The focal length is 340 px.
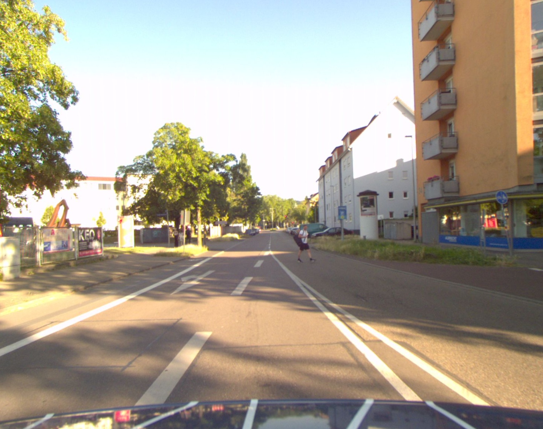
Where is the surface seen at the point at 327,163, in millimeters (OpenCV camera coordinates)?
(11198, -10369, 71172)

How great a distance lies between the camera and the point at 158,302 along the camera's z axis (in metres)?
8.14

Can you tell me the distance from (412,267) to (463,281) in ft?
10.5

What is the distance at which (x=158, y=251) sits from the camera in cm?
2466

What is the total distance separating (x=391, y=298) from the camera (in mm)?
8151

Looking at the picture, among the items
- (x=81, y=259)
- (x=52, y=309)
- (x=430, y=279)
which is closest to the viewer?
(x=52, y=309)

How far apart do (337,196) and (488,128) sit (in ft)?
136

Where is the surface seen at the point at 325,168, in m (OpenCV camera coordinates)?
(11.76, -10.06, 77.64)

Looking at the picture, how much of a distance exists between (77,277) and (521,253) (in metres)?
19.6

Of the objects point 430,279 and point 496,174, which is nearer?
point 430,279

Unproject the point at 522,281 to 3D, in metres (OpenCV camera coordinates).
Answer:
(7.13, 1.94, 10.07)

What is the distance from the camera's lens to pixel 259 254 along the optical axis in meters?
21.1

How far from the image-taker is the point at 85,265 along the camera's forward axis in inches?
628

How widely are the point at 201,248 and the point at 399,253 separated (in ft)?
50.0

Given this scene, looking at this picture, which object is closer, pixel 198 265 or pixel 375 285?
pixel 375 285

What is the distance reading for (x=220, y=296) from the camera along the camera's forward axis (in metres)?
8.61

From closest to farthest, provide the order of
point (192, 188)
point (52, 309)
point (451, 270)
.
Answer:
1. point (52, 309)
2. point (451, 270)
3. point (192, 188)

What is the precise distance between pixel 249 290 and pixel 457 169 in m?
18.4

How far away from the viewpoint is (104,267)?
15.3m

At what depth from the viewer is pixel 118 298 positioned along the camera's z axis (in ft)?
28.9

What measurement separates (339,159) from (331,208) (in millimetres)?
13719

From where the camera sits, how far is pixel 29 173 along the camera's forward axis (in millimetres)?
14942

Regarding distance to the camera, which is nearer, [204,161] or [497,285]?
[497,285]
